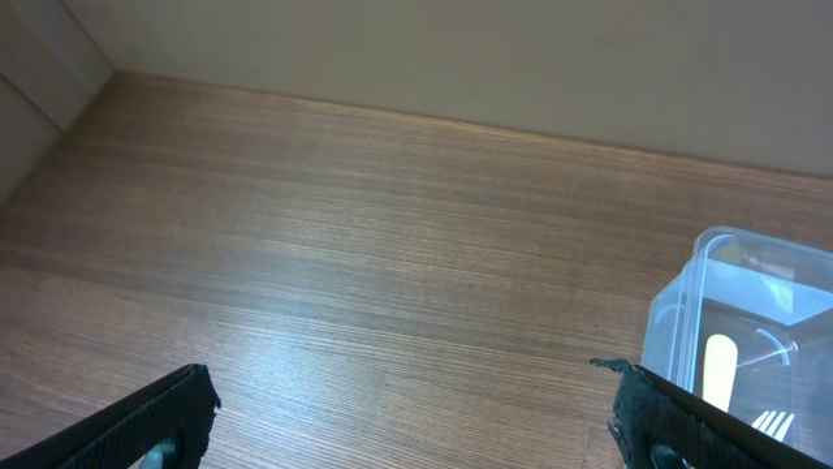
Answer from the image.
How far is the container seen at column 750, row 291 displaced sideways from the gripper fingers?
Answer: Just about 0.259 meters right.
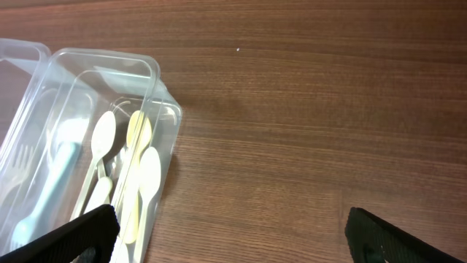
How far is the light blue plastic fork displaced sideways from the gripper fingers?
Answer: Just about 0.262 meters left.
